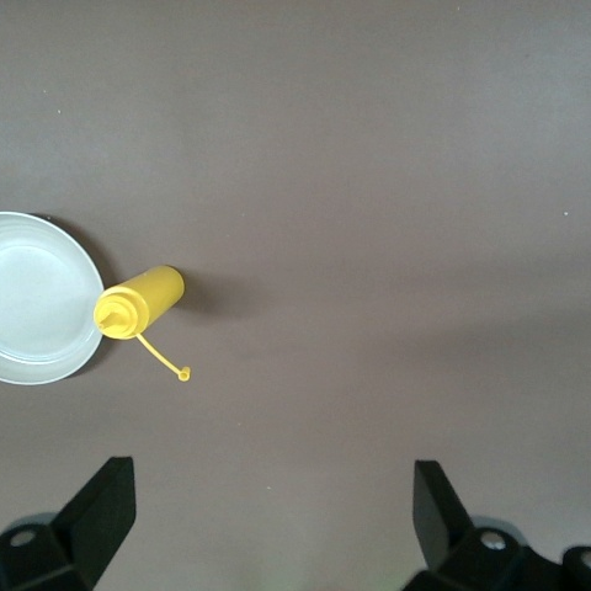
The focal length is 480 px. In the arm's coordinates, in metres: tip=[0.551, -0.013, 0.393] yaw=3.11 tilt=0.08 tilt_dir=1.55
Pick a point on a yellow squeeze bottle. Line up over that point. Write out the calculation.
Yellow squeeze bottle: at (129, 307)
Going straight down, the gripper lands at: (296, 283)
Gap right in the image ≈ -0.142 m
Gap up in the image ≈ 0.005 m, ignoring height (the point only appears below the landing spot because of the viewpoint)
Image right, in the arm's axes = (cos(yaw), sin(yaw)) = (cos(3.11), sin(3.11)) = (-1.000, 0.032)
Image up, in the arm's axes = (-sin(yaw), cos(yaw)) = (-0.032, -1.000)
Move = gap right × image right + gap up × image up = -0.142 × (-1.000, 0.032) + 0.005 × (-0.032, -1.000) = (0.142, -0.010) m
New position = tip + move = (0.551, -0.013) + (0.142, -0.010) = (0.693, -0.023) m
Length of the move = √(0.142² + (-0.010)²) = 0.142 m
Lined up before moving (within 0.02 m)? 0.142 ≥ 0.02, so no
